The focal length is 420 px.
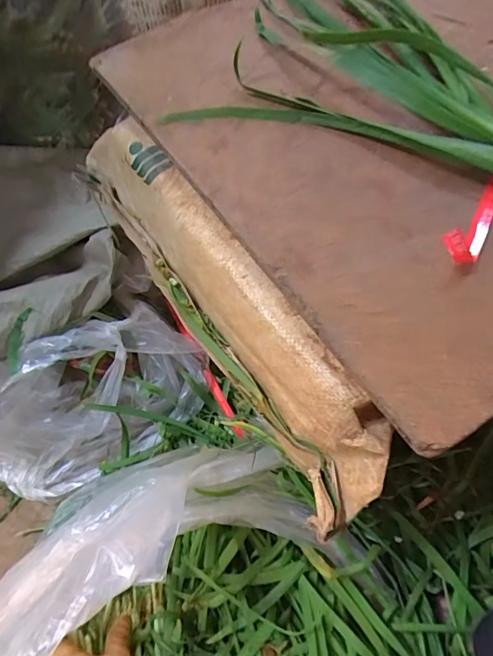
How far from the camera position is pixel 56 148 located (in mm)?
563

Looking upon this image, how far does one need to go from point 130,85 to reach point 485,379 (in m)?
0.39

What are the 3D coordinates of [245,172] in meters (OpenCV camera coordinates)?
(-0.001, -0.124, 0.330)

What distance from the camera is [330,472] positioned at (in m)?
0.31

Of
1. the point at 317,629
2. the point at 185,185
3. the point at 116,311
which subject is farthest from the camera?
the point at 116,311

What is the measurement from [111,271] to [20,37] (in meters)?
0.28

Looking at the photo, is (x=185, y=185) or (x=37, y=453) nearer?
(x=185, y=185)

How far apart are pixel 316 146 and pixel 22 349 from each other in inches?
16.38

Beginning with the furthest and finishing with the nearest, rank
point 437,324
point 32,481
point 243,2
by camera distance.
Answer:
point 32,481
point 243,2
point 437,324

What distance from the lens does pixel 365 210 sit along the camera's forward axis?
31.2cm

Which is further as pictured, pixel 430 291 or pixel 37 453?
pixel 37 453

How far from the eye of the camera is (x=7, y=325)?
52.9 cm

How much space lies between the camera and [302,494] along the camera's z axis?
1.408 ft

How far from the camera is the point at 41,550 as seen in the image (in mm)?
287

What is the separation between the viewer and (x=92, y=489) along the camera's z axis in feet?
1.73

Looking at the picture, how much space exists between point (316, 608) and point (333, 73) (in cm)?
48.7

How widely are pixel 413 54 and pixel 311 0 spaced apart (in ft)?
0.47

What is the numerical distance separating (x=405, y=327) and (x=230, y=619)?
0.34m

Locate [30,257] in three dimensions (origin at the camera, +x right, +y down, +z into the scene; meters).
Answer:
(-0.301, -0.099, 0.579)

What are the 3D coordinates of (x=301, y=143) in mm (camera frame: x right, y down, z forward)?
(46, -154, 347)

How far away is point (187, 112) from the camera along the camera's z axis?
36.0 cm

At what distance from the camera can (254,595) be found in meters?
0.40

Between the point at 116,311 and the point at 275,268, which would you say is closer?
the point at 275,268
